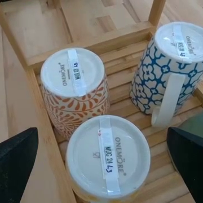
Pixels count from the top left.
Sideways distance, fingertips to the yellow-patterned mug near x=107, y=155 in cm? Number only. Use signs: + is right. -> +0.4
Sideways distance, fingertips to the orange-patterned mug near x=75, y=85 in cm? Number only. Count right as positive. -> -2.3
Sideways distance, fingertips to the blue floral mug near x=174, y=65 in cm? Number only. Positive means right. -> +7.9
